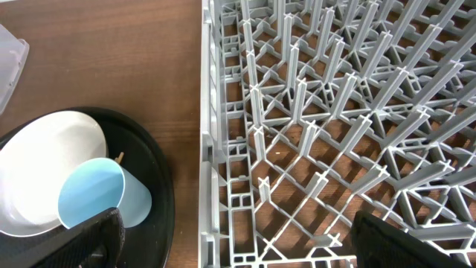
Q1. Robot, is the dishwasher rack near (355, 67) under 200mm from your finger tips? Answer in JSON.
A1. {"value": false}

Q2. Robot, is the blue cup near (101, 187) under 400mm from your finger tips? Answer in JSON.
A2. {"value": true}

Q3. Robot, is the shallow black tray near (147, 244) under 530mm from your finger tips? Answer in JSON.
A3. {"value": true}

